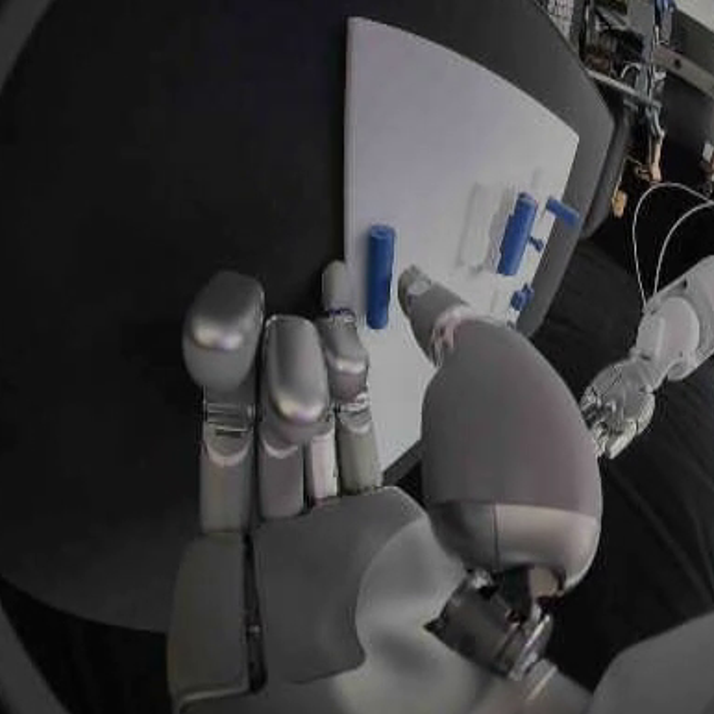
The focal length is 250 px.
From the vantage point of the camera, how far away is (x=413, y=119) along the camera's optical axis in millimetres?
104

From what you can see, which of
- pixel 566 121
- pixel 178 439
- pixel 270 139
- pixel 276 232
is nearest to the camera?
pixel 270 139

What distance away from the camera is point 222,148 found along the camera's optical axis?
0.247 ft

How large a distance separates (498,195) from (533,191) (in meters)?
0.099

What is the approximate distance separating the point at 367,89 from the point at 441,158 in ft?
0.208

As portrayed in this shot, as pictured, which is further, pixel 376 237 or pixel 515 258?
pixel 515 258

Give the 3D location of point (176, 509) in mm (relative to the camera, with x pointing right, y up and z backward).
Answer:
(-142, -95, -153)

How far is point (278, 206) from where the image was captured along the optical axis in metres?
0.101

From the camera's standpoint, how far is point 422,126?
109 mm

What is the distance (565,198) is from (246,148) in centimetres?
46.9

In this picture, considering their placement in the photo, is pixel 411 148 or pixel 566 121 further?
pixel 566 121

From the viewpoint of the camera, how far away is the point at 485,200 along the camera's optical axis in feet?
0.530

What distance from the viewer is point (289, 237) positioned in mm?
112

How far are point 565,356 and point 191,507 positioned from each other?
156.5cm

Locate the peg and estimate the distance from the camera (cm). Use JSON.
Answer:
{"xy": [380, 274], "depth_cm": 13.0}

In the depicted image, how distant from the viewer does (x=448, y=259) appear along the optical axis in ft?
0.608

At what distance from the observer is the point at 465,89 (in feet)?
0.349

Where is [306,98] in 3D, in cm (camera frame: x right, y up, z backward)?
(-2.3, 8.5, -8.0)
